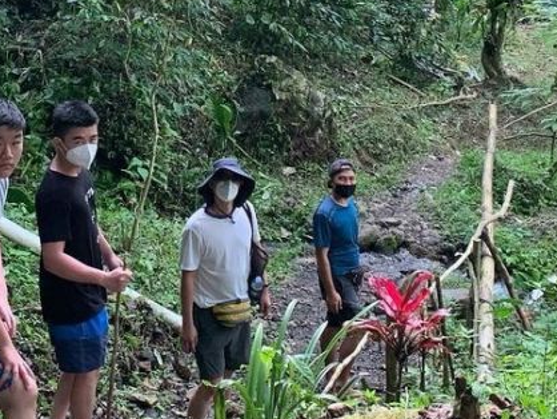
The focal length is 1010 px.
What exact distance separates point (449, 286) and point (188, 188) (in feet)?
8.97

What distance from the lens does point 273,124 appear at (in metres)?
12.3

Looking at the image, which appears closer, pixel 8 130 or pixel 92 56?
pixel 8 130

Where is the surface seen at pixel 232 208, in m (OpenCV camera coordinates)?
(-0.24, -0.01, 5.22)

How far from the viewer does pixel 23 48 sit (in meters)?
9.90

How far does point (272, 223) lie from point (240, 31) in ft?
10.9

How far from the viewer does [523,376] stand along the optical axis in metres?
4.94

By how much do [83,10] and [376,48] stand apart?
6.50 meters

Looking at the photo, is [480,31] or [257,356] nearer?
[257,356]

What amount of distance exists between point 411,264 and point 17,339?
4922 millimetres

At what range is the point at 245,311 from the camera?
17.4ft

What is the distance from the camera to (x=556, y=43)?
10.4 m

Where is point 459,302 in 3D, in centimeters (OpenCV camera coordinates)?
(149, 76, 842)

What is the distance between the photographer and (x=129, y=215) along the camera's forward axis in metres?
8.92

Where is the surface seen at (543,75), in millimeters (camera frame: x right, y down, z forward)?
(3931, -1995, 14963)

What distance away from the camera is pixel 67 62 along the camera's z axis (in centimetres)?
979

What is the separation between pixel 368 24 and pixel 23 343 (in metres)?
9.79

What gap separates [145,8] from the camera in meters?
9.89

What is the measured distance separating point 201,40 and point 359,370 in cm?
548

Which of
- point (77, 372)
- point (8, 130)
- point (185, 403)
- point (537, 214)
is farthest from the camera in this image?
point (537, 214)

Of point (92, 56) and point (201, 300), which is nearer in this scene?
point (201, 300)

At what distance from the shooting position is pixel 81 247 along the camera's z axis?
15.1ft

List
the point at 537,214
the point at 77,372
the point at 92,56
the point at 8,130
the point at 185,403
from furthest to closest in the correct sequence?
the point at 537,214, the point at 92,56, the point at 185,403, the point at 77,372, the point at 8,130
